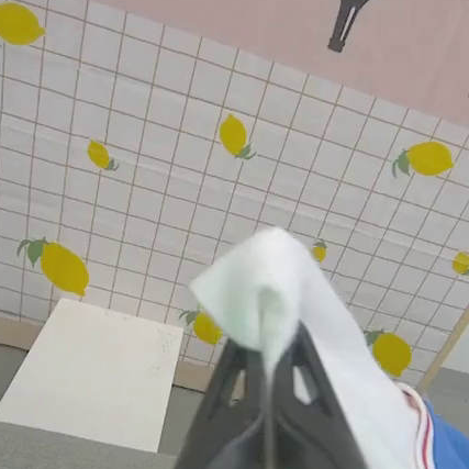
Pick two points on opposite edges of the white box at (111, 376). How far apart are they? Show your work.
True size ≈ 21.7 cm
Edge pixels: (25, 357), (170, 390)
Size in the image = √((170 − 25)² + (390 − 357)²) = 149 px
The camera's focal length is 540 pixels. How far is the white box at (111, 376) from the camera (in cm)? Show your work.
Distance = focal length × true size / size in the image = 540 × 21.7 / 149 = 78.6 cm
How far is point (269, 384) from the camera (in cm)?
8.6
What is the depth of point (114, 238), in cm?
84.3
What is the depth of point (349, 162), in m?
0.772
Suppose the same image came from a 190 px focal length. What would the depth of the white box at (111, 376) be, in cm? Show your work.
Distance = focal length × true size / size in the image = 190 × 21.7 / 149 = 27.7 cm
